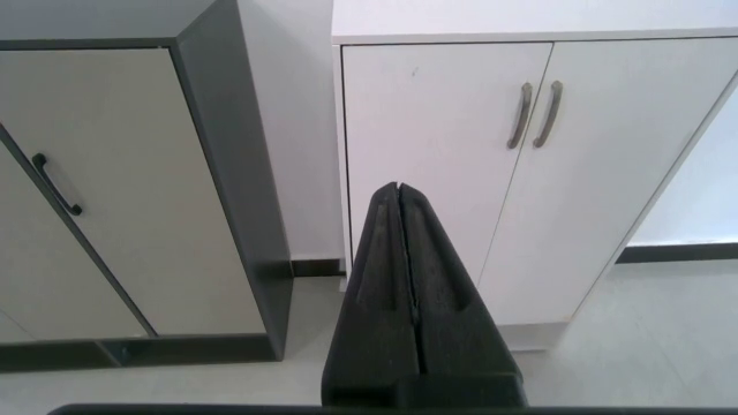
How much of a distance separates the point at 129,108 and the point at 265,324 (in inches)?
19.19

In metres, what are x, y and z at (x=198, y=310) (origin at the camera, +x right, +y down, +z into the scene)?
(-0.324, 0.190, 0.739)

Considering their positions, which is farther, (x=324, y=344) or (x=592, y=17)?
(x=324, y=344)

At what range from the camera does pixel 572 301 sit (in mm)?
780

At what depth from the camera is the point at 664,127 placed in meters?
0.504

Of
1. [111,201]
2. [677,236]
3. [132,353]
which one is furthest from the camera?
[677,236]

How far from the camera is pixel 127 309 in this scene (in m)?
0.734

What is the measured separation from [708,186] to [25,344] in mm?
1674

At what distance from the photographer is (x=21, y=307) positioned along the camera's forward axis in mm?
730

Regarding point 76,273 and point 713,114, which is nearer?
point 713,114

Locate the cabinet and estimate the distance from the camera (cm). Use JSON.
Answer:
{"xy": [520, 161], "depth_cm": 53.5}

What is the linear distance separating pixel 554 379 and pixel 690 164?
61.6 cm

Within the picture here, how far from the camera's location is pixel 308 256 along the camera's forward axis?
3.432ft

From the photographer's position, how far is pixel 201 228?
589mm

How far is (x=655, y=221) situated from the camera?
1.039 meters

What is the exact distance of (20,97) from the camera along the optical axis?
449 mm

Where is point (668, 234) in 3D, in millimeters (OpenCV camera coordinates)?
(865, 61, 1074)

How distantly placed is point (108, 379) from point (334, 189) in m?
0.683
